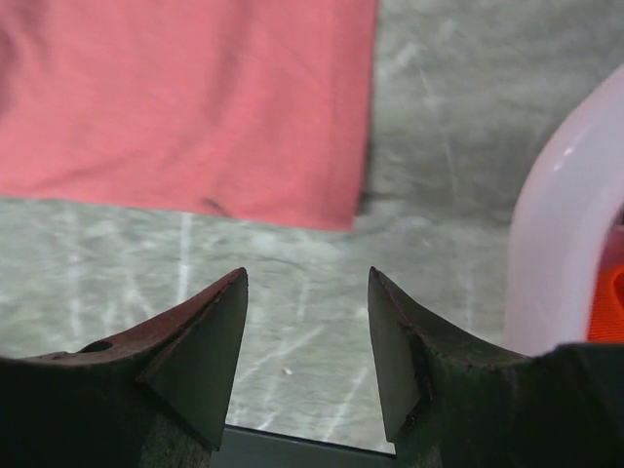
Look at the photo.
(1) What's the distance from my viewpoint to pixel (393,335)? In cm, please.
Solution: ~9.5 cm
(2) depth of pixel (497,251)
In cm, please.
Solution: ~17.8 cm
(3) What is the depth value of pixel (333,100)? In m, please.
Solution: ~0.163 m
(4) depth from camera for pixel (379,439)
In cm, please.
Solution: ~27.0 cm
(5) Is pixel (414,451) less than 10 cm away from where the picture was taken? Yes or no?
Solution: yes
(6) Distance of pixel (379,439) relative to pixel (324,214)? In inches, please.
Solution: ~7.1 in
